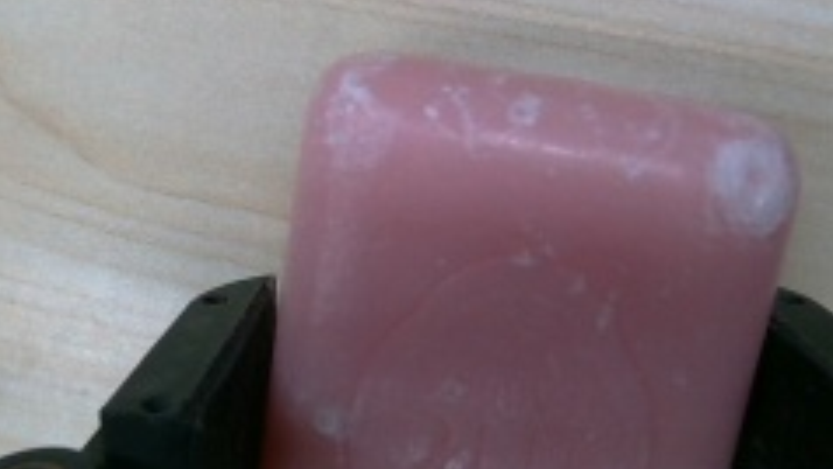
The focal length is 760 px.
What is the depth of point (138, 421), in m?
0.066
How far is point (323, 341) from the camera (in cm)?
7.6
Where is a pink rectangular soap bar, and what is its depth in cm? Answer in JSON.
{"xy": [544, 218], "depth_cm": 7.0}
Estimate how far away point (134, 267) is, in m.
0.111
